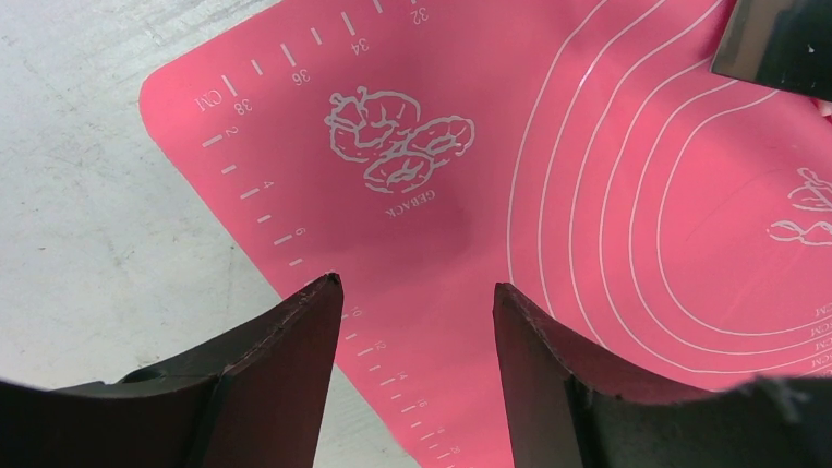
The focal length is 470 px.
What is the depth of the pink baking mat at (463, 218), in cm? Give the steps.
True size ≈ 20.1 cm
Edge pixels: (268, 279), (817, 110)
Size in pixels = √((817 - 268)² + (279 - 110)²) = 574 px
Depth = focal length × true size / size in pixels = 470 × 20.1 / 574 = 16.5 cm
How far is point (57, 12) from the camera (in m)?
0.119
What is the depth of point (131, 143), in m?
0.137
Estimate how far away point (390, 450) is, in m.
0.216
